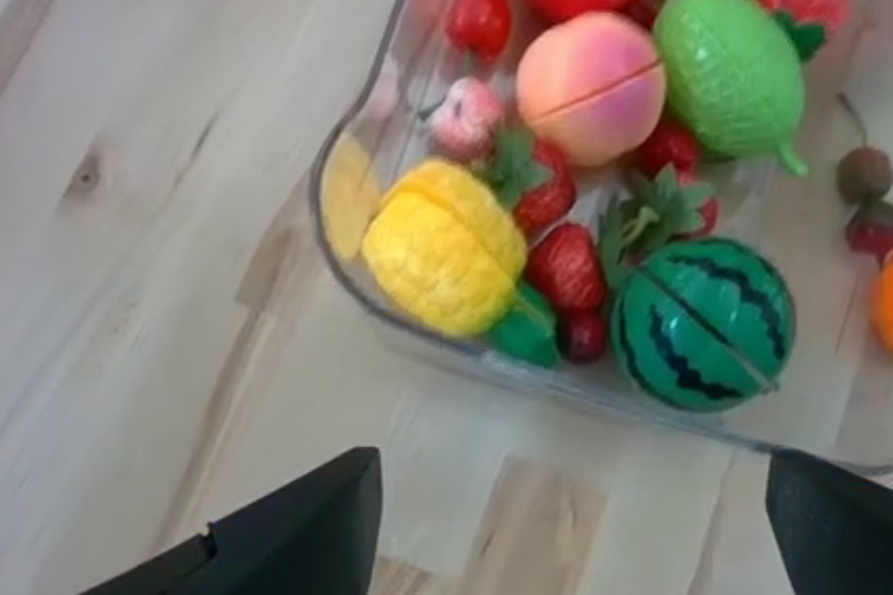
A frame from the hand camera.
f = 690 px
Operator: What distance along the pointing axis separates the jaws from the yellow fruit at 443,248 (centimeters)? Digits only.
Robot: 11.5
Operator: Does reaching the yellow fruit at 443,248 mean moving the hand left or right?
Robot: left
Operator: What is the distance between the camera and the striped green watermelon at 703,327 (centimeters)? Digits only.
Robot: 22.1
